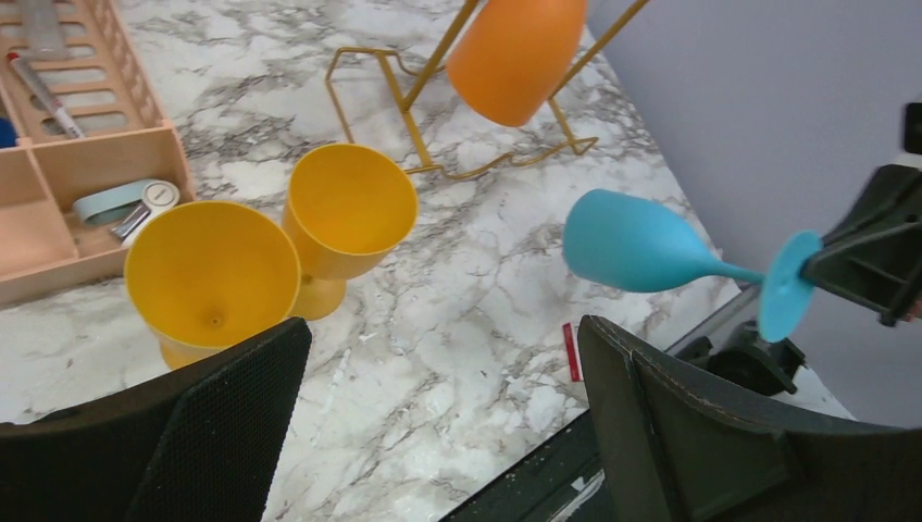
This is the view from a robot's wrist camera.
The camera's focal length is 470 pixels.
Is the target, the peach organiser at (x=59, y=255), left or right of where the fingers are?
left
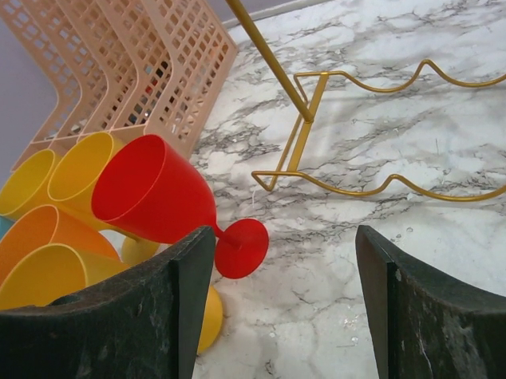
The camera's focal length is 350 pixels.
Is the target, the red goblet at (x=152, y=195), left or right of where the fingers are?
left
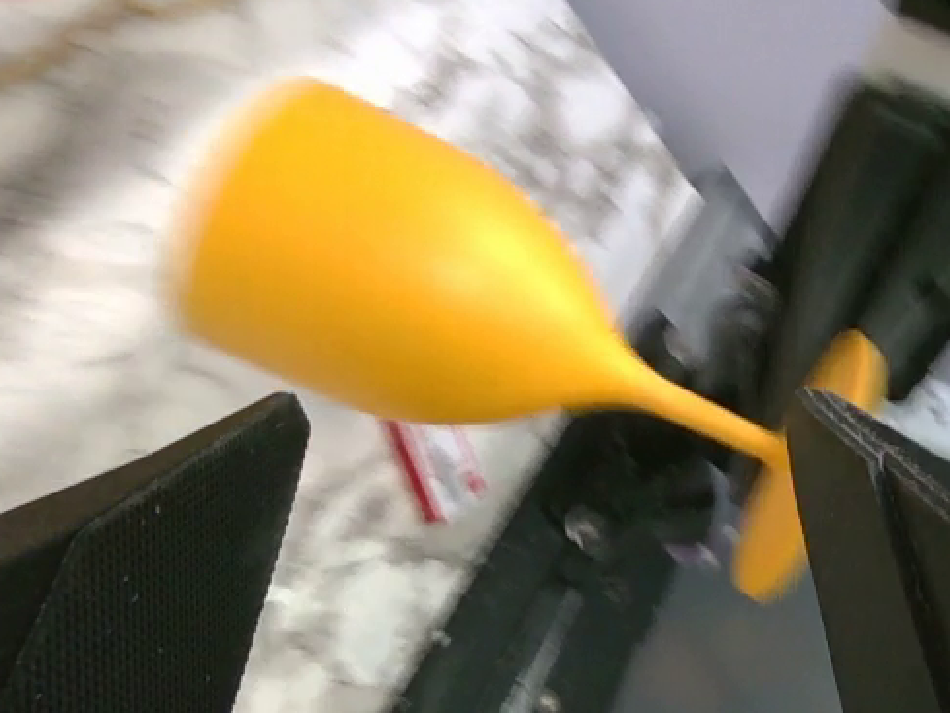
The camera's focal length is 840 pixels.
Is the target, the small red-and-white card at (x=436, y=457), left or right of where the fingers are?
left
